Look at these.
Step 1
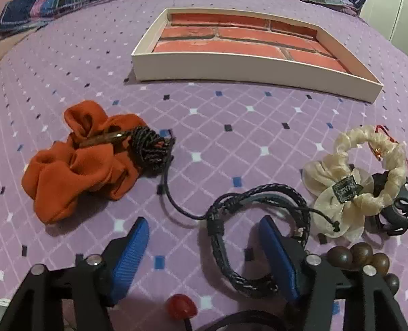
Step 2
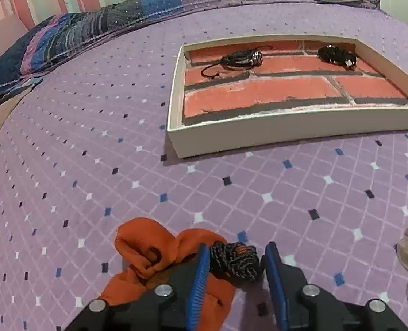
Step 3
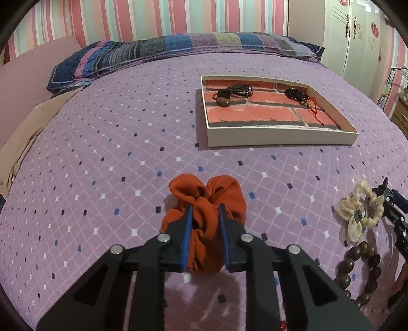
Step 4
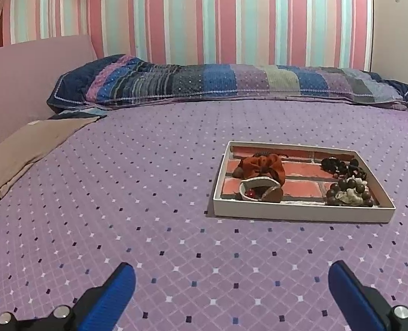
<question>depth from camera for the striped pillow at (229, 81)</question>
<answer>The depth is 114.9 centimeters.</answer>
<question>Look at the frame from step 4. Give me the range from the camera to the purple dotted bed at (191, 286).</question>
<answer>26.9 centimeters from the camera.</answer>
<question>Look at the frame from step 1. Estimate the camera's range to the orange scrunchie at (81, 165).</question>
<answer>I'd estimate 10.4 centimeters.</answer>
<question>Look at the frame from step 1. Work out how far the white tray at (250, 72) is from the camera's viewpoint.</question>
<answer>About 20.7 centimeters.</answer>
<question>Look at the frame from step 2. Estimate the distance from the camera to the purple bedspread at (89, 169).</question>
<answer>Somewhere near 23.4 centimeters.</answer>
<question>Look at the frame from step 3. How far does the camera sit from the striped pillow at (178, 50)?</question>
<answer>Estimated at 75.8 centimeters.</answer>
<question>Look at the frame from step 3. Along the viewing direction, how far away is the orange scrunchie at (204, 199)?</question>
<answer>Looks like 12.6 centimeters.</answer>
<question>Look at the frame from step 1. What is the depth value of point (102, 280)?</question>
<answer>Its depth is about 6.1 centimeters.</answer>
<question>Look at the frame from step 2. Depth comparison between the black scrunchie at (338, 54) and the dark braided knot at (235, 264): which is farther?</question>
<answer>The black scrunchie is farther.</answer>
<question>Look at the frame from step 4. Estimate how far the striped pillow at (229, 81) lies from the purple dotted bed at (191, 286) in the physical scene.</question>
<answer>Best guess: 106.4 centimeters.</answer>
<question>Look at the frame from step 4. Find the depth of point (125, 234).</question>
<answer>36.4 centimeters or so.</answer>
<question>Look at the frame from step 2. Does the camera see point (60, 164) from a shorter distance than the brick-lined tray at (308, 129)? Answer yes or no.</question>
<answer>no</answer>
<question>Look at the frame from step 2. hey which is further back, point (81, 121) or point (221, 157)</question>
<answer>That's point (81, 121).</answer>
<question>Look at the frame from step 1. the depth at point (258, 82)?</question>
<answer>Somewhere near 21.8 centimeters.</answer>
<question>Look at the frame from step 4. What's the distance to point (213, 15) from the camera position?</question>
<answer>Depth: 152.5 centimeters.</answer>
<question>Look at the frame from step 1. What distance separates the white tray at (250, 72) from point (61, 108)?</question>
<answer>Somewhere around 22.0 centimeters.</answer>
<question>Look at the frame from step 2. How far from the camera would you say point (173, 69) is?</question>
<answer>36.5 centimeters, roughly.</answer>
